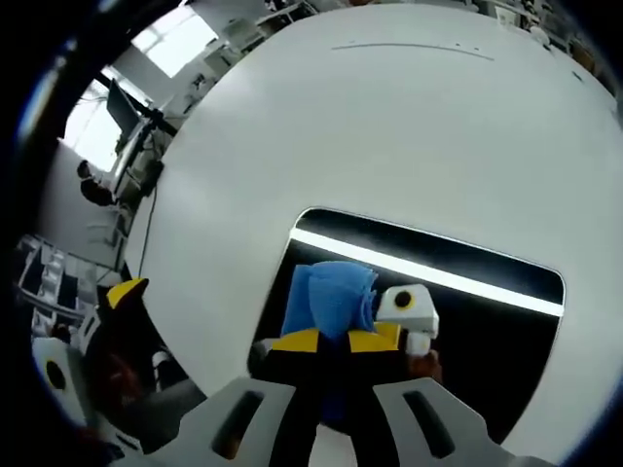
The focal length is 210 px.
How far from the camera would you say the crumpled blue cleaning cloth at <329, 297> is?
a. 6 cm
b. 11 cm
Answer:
b
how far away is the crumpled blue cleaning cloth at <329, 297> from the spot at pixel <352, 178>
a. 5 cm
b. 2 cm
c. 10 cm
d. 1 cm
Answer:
c
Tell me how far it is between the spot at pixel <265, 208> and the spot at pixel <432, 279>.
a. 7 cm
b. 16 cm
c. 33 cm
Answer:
b
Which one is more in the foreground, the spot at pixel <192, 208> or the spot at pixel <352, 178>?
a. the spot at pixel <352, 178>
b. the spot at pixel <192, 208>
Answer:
a
